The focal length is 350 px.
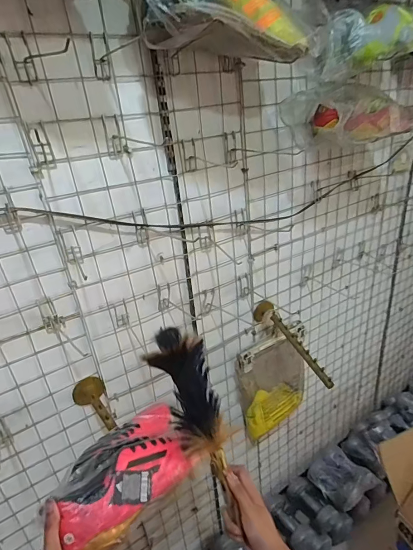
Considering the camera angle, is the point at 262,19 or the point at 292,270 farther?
the point at 292,270

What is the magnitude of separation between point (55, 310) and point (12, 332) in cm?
8.2

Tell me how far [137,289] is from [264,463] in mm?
916

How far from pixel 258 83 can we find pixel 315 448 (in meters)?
1.384

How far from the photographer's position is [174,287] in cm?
82.8

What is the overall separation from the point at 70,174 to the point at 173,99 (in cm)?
24.6

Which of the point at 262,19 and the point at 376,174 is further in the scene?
the point at 376,174

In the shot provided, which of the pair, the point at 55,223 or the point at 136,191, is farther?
the point at 136,191

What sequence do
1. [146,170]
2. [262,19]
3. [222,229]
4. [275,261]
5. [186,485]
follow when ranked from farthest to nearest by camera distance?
[186,485], [275,261], [222,229], [146,170], [262,19]

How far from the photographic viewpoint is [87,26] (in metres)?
0.581

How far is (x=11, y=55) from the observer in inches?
21.14

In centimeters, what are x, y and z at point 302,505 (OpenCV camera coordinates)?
(36.8, 88.9, 133.1)

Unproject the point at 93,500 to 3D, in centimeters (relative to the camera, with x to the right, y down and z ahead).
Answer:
(-14.6, 29.2, 45.5)

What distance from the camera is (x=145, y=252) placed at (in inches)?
29.97

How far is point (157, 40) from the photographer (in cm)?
54.6

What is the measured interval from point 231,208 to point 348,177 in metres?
0.439

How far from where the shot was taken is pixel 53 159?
2.005 feet

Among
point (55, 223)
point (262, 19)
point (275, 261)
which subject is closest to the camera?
point (262, 19)

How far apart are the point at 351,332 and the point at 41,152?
3.960 feet

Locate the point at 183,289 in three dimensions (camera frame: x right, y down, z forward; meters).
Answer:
(-0.054, 0.034, 0.843)

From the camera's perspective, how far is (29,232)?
24.58 inches

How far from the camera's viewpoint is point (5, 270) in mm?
624

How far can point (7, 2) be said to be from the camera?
1.697 ft
